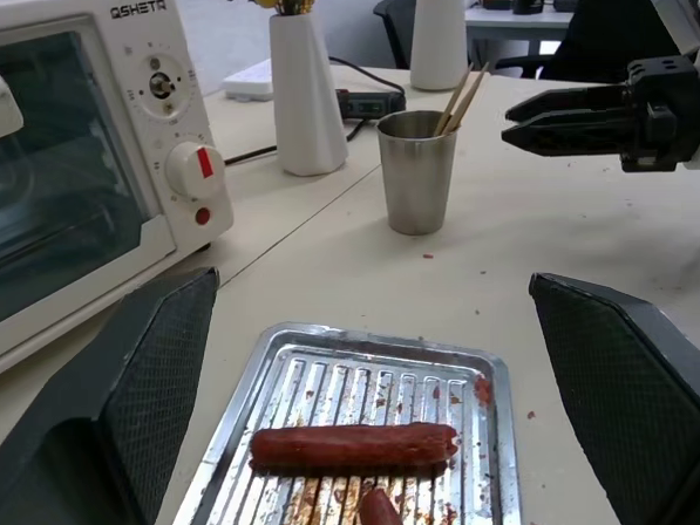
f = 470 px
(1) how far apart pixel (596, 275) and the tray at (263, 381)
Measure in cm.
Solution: 23.6
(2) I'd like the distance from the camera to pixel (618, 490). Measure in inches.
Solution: 2.9
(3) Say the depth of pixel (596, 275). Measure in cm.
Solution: 32.4
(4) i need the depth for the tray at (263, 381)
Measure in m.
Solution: 0.263
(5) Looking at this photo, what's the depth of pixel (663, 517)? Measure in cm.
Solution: 6.5
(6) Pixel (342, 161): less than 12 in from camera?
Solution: Nope.
